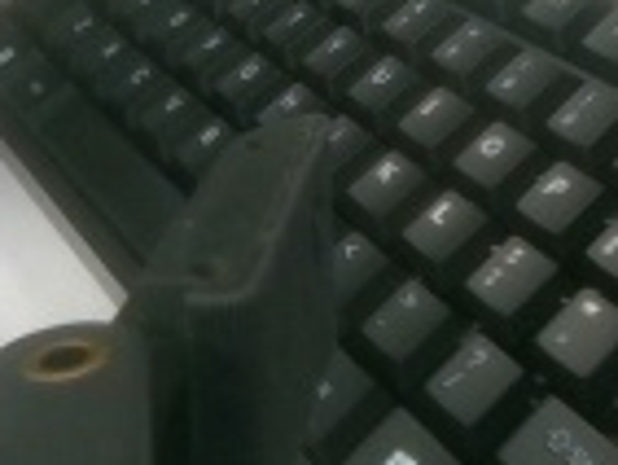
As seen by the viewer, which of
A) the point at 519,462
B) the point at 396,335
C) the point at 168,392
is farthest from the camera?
the point at 396,335

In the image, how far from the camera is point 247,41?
0.257 m

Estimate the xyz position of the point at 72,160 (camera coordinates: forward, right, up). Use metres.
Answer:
(0.254, -0.059, 0.019)

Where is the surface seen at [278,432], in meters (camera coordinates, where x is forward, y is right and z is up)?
(0.078, -0.002, -0.015)

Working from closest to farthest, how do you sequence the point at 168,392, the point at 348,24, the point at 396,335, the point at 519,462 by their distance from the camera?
the point at 168,392
the point at 519,462
the point at 396,335
the point at 348,24

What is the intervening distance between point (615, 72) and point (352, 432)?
93 millimetres

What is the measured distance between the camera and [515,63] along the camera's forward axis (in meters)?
0.208

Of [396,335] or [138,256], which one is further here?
[138,256]

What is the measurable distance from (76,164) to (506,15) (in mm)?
115

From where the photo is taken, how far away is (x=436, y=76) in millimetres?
221

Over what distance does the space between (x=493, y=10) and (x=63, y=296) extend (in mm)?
128

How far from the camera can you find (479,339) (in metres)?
0.173

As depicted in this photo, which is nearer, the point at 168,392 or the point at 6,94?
the point at 168,392

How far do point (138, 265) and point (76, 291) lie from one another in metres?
0.033

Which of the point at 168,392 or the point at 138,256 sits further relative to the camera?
the point at 138,256

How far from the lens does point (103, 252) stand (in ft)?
0.772

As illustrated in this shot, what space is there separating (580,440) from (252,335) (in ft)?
0.327

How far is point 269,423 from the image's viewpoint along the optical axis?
7.6 centimetres

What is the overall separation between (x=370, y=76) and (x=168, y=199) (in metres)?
0.055

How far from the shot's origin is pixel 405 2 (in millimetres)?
240

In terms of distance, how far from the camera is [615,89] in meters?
0.198

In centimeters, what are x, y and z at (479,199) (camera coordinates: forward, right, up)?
(19.5, 3.6, 0.7)

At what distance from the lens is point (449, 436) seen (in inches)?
6.74
